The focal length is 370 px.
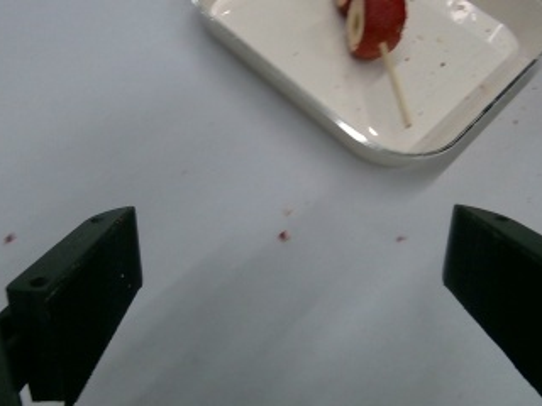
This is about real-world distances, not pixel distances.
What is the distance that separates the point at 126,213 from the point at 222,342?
0.197ft

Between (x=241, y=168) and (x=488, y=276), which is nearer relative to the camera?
(x=488, y=276)

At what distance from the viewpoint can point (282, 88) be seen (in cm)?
16.7

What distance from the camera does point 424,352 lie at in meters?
0.129

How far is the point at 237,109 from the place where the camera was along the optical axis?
0.168m

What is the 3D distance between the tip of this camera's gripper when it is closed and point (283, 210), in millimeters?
34

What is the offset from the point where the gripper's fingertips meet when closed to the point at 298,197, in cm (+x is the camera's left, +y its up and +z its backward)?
(-0.6, 0.9, -3.8)

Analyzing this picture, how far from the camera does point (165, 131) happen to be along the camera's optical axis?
15.7cm

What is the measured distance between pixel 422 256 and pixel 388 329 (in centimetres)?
3.3

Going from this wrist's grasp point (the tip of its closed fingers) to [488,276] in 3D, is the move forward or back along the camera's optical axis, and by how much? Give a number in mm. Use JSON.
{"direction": "back", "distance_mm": 28}

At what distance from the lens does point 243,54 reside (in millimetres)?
171

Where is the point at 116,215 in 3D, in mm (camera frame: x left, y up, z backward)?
(37, -3, -84)

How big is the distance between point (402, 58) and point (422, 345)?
0.457 feet

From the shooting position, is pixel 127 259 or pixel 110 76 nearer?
pixel 127 259

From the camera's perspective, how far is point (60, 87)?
0.161 m

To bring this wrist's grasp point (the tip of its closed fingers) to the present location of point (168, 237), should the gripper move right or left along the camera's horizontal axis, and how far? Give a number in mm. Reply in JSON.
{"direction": "left", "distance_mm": 43}

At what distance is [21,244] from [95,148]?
47 millimetres

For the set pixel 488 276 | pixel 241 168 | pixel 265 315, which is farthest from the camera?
pixel 241 168

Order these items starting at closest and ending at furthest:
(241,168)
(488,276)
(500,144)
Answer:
(488,276) < (241,168) < (500,144)

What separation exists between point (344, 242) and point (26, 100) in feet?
0.492

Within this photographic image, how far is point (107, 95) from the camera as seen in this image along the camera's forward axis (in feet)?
0.531

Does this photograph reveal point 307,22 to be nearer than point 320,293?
No

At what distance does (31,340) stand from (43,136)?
11.7 centimetres

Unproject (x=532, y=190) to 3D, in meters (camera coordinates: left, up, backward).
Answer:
(-0.115, 0.006, -0.166)

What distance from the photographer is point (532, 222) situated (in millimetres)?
159

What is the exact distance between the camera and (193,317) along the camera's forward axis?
0.124m

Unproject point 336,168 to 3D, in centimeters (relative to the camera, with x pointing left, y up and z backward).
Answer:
(-2.8, 1.5, -15.9)
